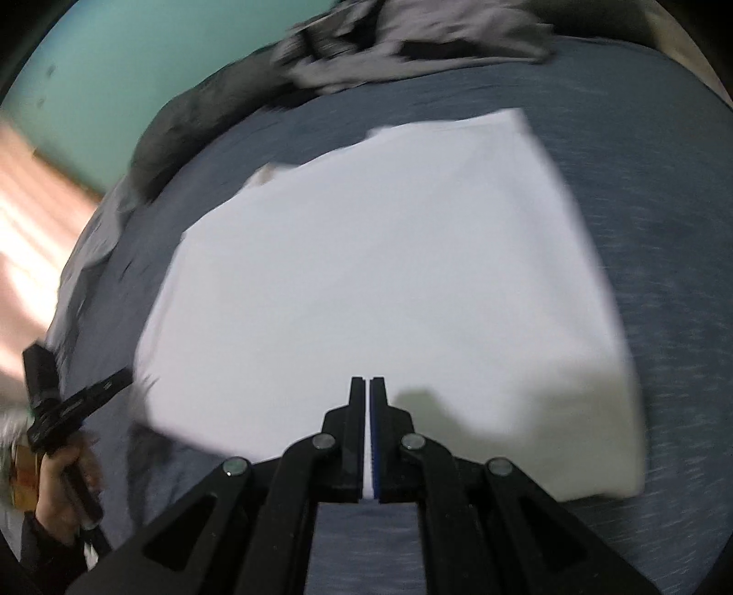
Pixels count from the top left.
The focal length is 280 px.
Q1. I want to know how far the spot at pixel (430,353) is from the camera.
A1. The depth is 15.2 centimetres.

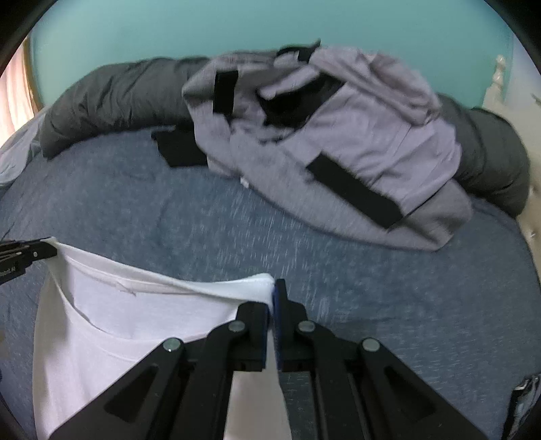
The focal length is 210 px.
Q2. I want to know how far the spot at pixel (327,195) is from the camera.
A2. The depth is 29.2 centimetres.

